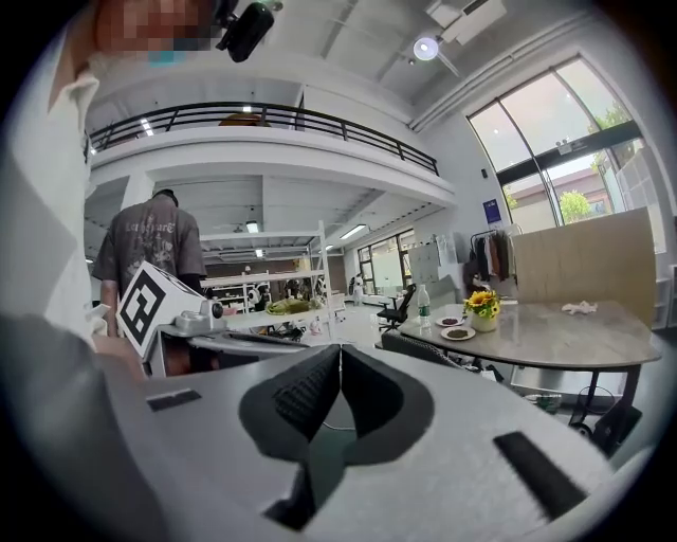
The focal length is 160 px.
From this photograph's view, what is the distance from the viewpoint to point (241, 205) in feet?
8.981

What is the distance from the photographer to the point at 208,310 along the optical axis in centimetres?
13.9

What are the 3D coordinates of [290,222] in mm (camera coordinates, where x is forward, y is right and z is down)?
(4006, -1316, -1123)

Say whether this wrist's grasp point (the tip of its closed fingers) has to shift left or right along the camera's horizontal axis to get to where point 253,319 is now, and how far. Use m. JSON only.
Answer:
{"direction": "left", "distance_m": 0.929}

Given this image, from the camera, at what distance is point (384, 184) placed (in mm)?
2285

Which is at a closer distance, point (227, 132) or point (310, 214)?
point (227, 132)

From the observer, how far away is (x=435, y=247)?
345.2cm

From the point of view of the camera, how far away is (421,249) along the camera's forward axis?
3810 mm

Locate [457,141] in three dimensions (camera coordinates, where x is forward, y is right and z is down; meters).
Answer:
(2.740, 2.824, -3.003)

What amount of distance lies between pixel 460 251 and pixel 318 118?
389.6cm

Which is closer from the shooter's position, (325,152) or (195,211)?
(325,152)

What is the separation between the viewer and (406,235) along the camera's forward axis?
194.11 inches

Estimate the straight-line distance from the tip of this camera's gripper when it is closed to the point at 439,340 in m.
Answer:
0.729

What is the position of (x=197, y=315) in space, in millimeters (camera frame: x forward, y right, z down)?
(121, -140, 49)

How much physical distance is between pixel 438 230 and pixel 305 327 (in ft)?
12.645

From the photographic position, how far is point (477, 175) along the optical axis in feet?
8.400

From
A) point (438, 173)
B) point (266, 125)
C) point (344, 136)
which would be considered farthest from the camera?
point (438, 173)

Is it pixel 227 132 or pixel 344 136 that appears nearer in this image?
pixel 227 132

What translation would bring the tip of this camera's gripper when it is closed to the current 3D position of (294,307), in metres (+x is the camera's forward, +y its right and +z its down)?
(1.612, -0.508, 0.418)

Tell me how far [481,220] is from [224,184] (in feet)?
15.994

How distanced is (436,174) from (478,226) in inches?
67.01

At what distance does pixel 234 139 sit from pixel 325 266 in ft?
5.892

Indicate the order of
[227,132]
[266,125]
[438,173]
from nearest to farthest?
[227,132] → [266,125] → [438,173]

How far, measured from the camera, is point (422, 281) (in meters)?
3.810

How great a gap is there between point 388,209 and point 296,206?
91.30 inches

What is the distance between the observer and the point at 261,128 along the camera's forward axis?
139.9cm

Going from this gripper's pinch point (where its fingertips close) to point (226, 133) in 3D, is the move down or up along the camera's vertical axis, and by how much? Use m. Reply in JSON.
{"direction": "up", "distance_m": 1.501}
